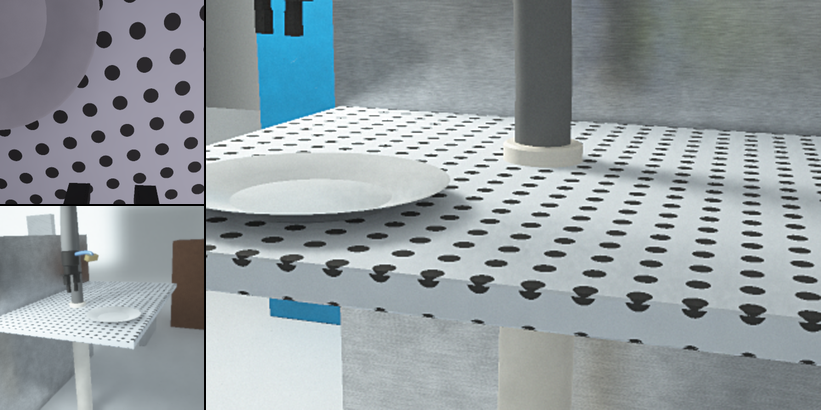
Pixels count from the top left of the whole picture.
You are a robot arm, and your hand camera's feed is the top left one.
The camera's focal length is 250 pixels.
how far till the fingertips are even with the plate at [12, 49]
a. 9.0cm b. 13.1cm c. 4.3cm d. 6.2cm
b
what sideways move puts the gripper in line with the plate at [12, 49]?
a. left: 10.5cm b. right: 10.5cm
a
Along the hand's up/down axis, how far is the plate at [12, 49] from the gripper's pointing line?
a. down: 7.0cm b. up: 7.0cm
b
